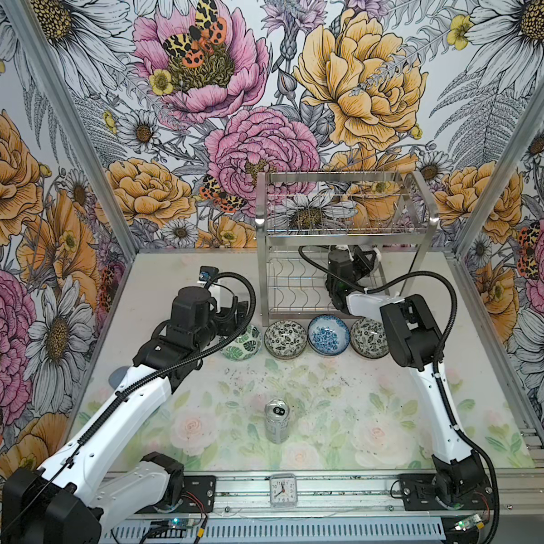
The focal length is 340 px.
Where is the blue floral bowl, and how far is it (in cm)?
(329, 335), 97.5 cm
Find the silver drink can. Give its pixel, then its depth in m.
(277, 411), 0.729 m
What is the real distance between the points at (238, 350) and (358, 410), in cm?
35.6
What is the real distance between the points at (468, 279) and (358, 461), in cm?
77.7
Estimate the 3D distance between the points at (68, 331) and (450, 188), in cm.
118.7
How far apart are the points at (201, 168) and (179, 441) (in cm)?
74.1
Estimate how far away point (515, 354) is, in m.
1.004
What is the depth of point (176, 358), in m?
0.545
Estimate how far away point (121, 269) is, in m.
1.201
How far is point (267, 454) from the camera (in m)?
0.807
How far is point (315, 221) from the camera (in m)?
1.170
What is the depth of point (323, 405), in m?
0.883
